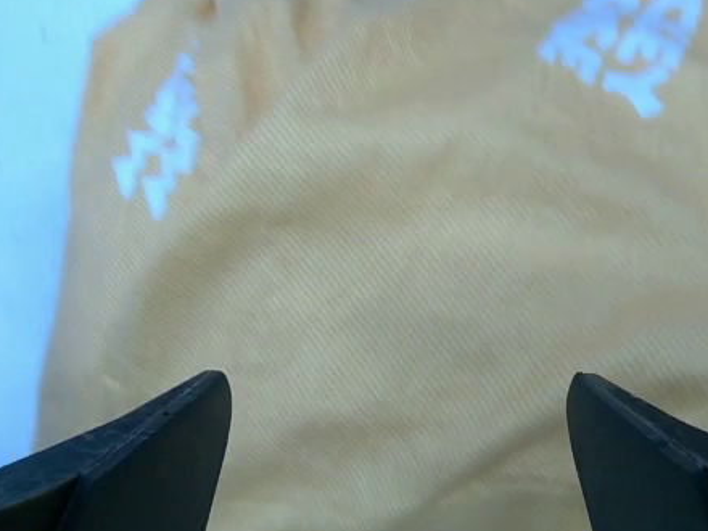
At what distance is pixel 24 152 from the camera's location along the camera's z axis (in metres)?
0.526

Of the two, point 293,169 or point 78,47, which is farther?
point 78,47

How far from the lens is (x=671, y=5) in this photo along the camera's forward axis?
0.264 m

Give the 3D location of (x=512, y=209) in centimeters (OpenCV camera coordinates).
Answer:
(5.9, -2.1, 23.3)

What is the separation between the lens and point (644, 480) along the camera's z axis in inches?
3.77

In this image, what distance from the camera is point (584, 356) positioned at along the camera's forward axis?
0.723ft

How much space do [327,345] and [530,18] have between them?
0.531 feet

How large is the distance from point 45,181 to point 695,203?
1.542ft

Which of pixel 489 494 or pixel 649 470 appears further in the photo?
pixel 489 494

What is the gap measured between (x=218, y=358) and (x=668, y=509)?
204 millimetres

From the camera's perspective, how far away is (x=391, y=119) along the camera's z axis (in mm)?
248

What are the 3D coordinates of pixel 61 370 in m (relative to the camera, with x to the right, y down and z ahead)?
(-0.133, 0.048, 0.296)

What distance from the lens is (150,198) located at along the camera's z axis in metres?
0.291

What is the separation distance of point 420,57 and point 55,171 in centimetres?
36.6

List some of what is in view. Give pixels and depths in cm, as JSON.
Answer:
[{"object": "pillowcase", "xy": [449, 264], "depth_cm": 23.7}]

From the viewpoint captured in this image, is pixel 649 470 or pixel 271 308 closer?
pixel 649 470

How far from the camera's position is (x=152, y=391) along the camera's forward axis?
10.79 inches

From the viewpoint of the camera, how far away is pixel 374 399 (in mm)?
243
